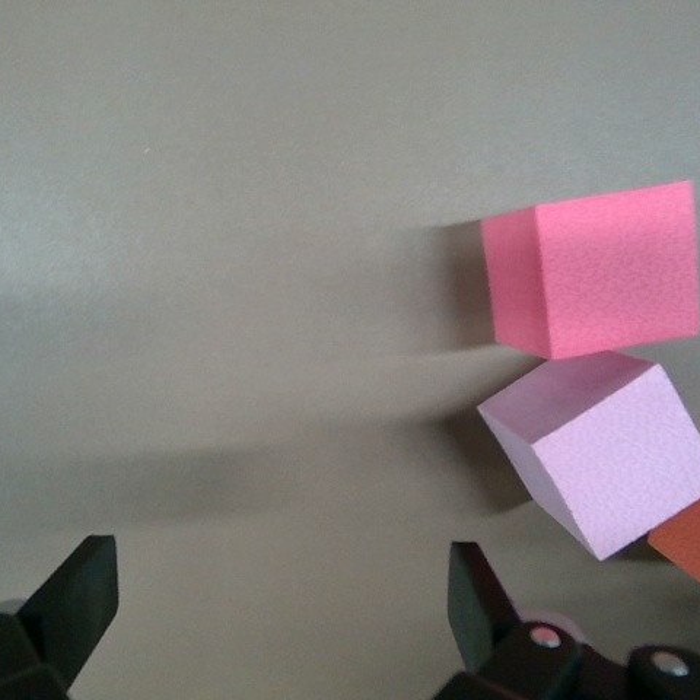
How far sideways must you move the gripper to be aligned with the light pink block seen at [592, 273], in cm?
Around 11.3 cm to the right.
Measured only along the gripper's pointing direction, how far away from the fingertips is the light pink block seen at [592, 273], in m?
0.056 m ahead.
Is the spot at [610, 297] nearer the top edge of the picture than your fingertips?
Yes.
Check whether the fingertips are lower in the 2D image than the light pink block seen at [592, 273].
Yes.
